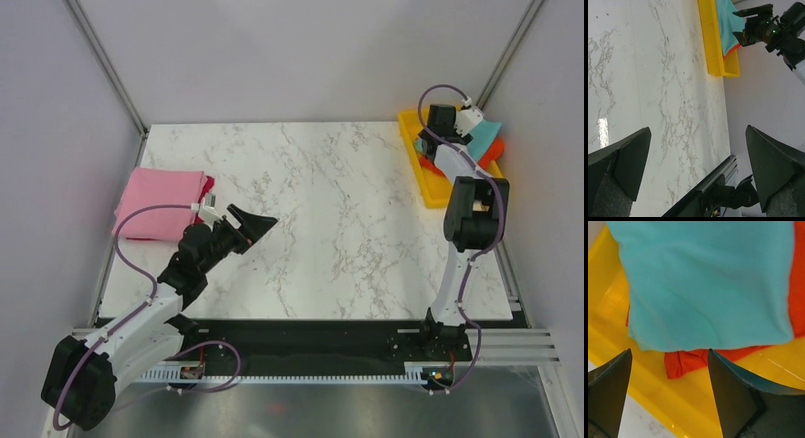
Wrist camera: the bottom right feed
1. What's the distance from the claw tips to the yellow tray @ (x=595, y=324)?
around 6.7 inches
2. How far must I push the gripper forward so the fingertips line up with the teal t-shirt @ (x=707, y=280)?
around 3.6 inches
3. Is the orange-red t-shirt @ (x=686, y=360) on the gripper's right or left side?
right
